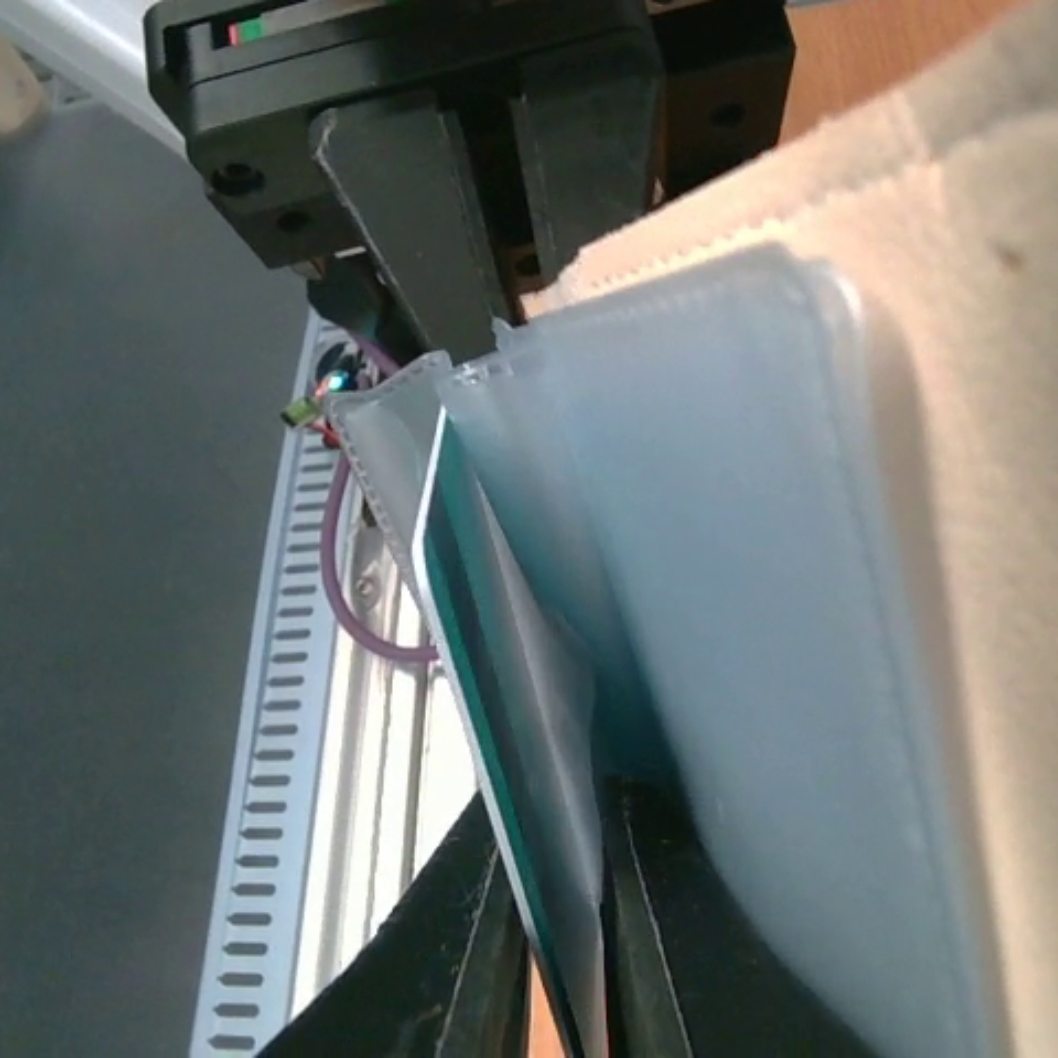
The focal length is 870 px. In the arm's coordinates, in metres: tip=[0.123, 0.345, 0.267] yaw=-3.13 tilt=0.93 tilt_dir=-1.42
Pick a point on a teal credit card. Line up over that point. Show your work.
Teal credit card: pixel (521, 682)
Where the gripper would land: (568, 829)
Offset right in the image ≈ -0.001 m
Offset up in the image ≈ 0.010 m
Image right, in the arm's axes = (cos(yaw), sin(yaw)) = (cos(-3.13), sin(-3.13)) = (-1.000, -0.012)
Image up, in the arm's axes = (-sin(yaw), cos(yaw)) = (0.012, -1.000)
Move = offset right × image right + offset up × image up = -0.001 × (-1.000, -0.012) + 0.010 × (0.012, -1.000) = (0.001, -0.010) m
Goal = tip + move = (0.123, 0.345) + (0.001, -0.010) = (0.124, 0.335) m
Length of the move = √(0.001² + (-0.010)²) = 0.010 m
Already lined up (within 0.02 m)? 0.010 < 0.02, so yes
